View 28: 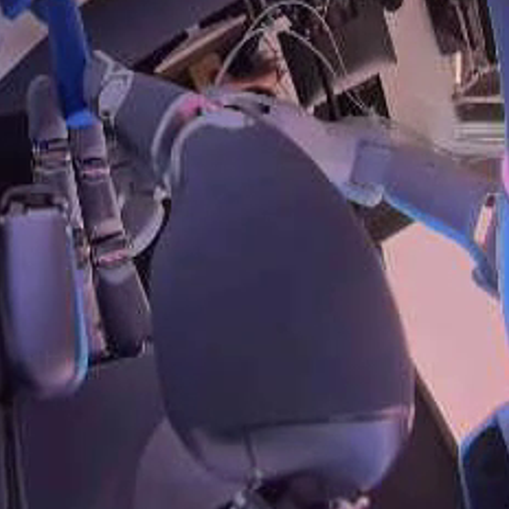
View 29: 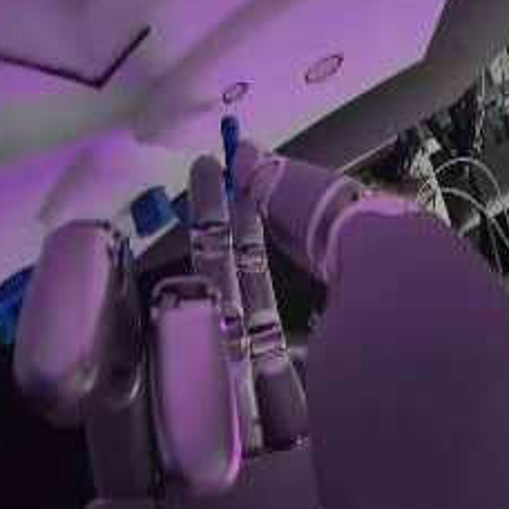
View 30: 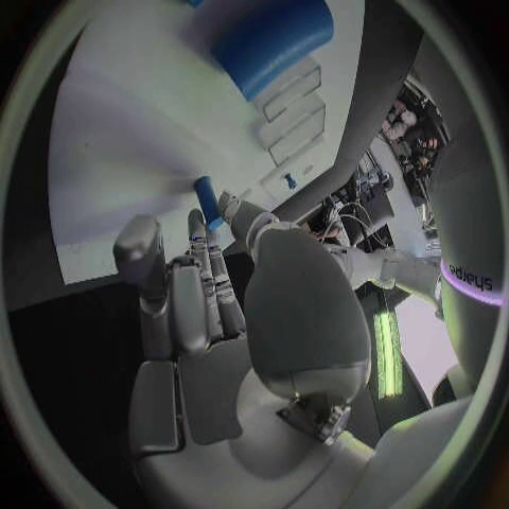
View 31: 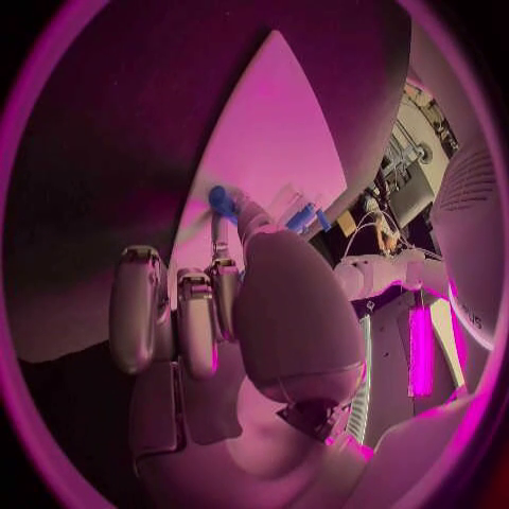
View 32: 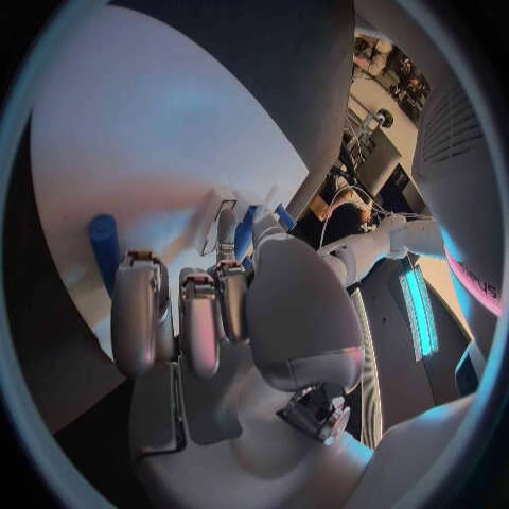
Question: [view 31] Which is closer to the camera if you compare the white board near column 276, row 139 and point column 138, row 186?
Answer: Point column 138, row 186.

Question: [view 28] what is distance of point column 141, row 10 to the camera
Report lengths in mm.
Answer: About 326 mm.

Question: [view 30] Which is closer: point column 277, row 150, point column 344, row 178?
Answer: Point column 277, row 150.

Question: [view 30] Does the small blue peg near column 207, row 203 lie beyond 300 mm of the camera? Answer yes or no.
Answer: No.

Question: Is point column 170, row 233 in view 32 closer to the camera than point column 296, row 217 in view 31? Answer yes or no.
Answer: Yes.

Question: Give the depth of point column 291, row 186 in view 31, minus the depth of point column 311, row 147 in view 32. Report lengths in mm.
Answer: -58 mm.

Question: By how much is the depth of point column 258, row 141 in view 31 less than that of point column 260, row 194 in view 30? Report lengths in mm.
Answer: 150 mm.

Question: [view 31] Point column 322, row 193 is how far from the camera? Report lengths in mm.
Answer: About 243 mm.

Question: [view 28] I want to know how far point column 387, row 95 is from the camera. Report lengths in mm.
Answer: About 2622 mm.

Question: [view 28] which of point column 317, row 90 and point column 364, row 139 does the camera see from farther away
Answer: Point column 317, row 90.

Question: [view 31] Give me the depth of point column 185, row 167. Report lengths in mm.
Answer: About 80 mm.

